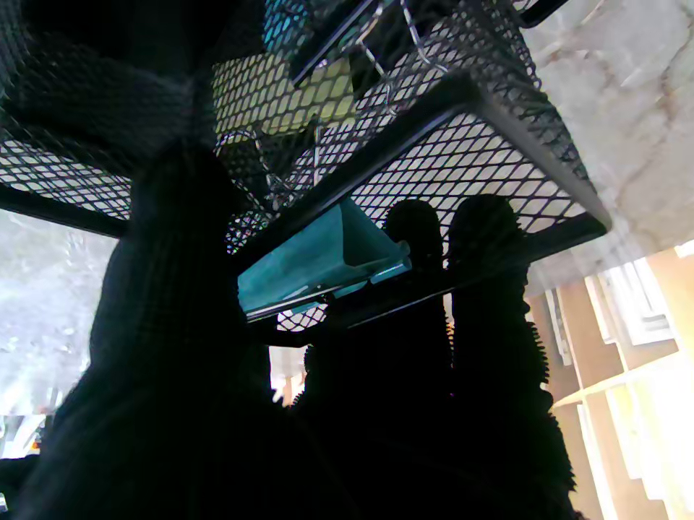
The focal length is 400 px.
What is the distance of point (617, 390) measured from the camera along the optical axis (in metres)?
0.331

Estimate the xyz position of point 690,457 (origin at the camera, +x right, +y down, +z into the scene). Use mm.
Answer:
(243, 140, 282)

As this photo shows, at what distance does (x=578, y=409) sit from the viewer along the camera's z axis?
0.346 metres

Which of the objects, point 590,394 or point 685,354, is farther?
point 590,394

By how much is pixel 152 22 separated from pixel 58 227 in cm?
16.2

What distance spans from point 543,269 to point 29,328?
19.20 inches

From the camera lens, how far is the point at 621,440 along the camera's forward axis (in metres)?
0.315

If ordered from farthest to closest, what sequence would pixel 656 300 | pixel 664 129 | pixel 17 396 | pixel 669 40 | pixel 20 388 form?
pixel 17 396 → pixel 20 388 → pixel 656 300 → pixel 664 129 → pixel 669 40

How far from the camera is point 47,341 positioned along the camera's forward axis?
409mm

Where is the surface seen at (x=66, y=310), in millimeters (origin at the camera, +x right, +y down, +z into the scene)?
(-250, 45, 340)

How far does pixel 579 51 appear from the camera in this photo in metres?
0.157

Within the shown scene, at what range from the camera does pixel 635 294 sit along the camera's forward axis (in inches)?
13.95

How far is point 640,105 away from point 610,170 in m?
0.050

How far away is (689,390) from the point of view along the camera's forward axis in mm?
300

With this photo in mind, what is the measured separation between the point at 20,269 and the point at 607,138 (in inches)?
14.67

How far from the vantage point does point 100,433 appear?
5.3 centimetres

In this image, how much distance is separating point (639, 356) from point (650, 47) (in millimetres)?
267

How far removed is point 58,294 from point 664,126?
41.7cm

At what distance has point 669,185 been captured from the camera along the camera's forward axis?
0.825ft

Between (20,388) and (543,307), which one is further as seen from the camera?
(20,388)

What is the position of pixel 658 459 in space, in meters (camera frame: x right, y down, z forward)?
(0.229, 0.147, 0.294)

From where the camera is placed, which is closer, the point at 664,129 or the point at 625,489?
the point at 664,129

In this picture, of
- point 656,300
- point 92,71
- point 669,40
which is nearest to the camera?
point 92,71
